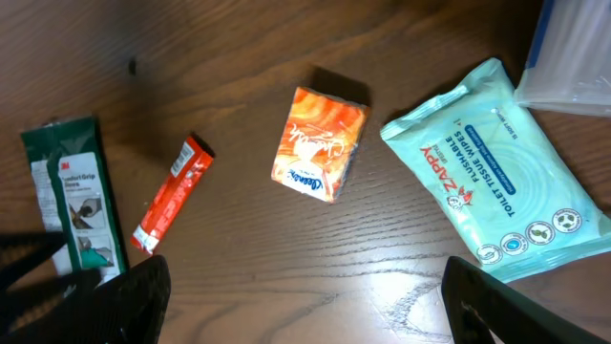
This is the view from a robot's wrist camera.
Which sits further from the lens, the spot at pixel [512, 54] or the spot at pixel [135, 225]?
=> The spot at pixel [135, 225].
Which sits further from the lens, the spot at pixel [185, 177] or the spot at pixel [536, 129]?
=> The spot at pixel [185, 177].
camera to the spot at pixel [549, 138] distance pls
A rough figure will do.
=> 19 centimeters.
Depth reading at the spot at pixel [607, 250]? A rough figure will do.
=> 18 centimeters.
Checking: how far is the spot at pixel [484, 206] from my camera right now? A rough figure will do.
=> 19 centimeters.
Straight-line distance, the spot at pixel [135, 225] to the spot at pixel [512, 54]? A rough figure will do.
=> 38 centimeters.
